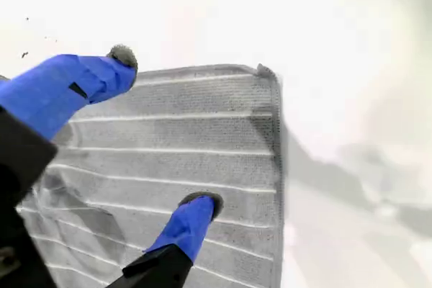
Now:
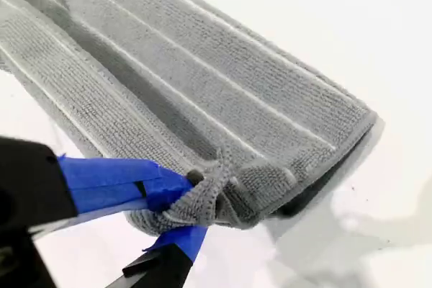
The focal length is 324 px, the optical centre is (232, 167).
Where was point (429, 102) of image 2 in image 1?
[312, 237]
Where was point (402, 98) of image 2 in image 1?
[293, 236]
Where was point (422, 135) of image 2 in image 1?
[318, 260]
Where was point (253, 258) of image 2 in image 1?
out of view
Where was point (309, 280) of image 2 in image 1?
out of view
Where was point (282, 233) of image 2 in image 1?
out of view
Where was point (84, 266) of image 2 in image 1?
out of view
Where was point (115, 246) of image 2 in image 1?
out of view
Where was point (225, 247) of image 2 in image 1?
out of view
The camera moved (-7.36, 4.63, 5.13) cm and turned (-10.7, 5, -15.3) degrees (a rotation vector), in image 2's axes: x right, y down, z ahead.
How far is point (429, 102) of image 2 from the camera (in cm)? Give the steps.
Same point in image 1: (312, 237)
Lens distortion: small
Corrected for the turn = (312, 237) rotated by (10.7, -5, 15.3) degrees = (269, 190)
Disparity in x = 269 - 429 = -160 px
Pixels from centre = 269 - 232 = 37 px
Depth = (focal length · move right - pixels from centre · move ahead) / disparity = (324 · (-7.36) - 37 · 5.13) / (-160) = (-2384.64 - 189.81) / (-160) = -2574.45 / (-160) = 16.1 cm
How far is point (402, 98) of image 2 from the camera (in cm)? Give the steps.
Same point in image 1: (293, 236)
Lens distortion: small
Corrected for the turn = (293, 236) rotated by (10.7, -5, 15.3) degrees = (252, 184)
Disparity in x = 252 - 402 = -150 px
Pixels from centre = 252 - 232 = 20 px
Depth = (focal length · move right - pixels from centre · move ahead) / disparity = (324 · (-7.36) - 20 · 5.13) / (-150) = (-2384.64 - 102.6) / (-150) = -2487.24 / (-150) = 16.6 cm
